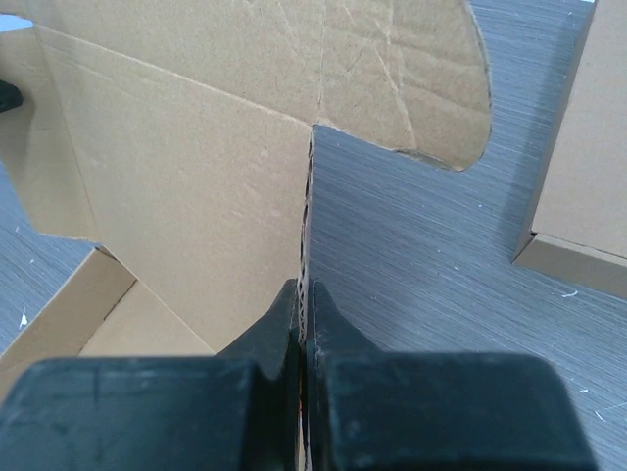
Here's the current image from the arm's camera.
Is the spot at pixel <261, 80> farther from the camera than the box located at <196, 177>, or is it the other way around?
The box located at <196, 177>.
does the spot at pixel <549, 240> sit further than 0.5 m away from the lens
No.
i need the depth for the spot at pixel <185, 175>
Approximately 0.197 m.
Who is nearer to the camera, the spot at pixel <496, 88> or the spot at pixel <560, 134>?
The spot at pixel <560, 134>.
